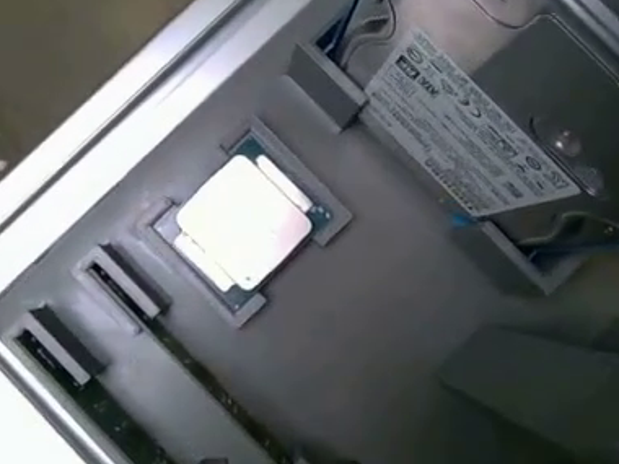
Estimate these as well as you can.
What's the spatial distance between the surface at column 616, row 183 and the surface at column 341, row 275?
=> 12.3 cm.
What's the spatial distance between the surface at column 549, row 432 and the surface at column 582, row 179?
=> 6.4 cm.
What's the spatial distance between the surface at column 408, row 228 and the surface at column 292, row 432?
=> 9.5 cm.
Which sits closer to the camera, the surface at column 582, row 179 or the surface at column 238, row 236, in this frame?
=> The surface at column 582, row 179.
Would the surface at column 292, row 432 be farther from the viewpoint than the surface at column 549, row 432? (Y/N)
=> Y.
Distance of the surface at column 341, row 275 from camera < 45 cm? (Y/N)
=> Y.
